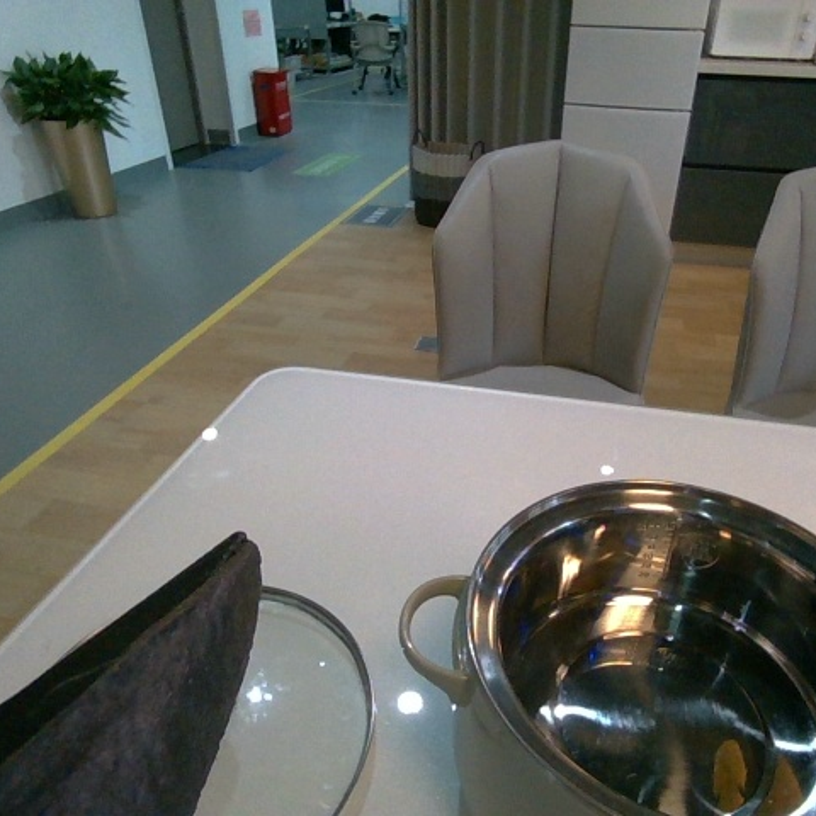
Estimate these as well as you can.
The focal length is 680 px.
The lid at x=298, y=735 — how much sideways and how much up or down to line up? left 12.4 cm; down 33.8 cm
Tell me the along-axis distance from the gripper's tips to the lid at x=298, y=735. roughly 20.6 cm
